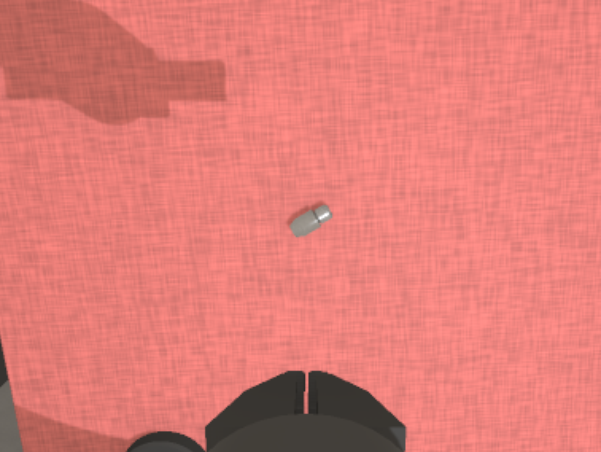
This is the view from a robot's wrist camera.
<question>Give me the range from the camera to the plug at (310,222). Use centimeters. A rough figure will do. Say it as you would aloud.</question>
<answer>Forty-six centimetres.</answer>
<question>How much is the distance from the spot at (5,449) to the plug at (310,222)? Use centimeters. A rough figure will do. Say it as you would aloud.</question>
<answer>One hundred twenty-eight centimetres.</answer>
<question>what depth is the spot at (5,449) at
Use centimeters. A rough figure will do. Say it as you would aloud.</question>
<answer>One hundred thirty-three centimetres.</answer>
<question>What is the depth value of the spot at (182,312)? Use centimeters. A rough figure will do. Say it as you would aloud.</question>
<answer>Fifty centimetres.</answer>
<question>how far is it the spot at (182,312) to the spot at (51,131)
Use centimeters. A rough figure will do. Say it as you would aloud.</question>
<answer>Nineteen centimetres.</answer>
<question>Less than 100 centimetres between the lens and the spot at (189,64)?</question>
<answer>Yes.</answer>
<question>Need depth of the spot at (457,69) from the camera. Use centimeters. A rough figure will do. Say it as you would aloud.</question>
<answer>Forty-five centimetres.</answer>
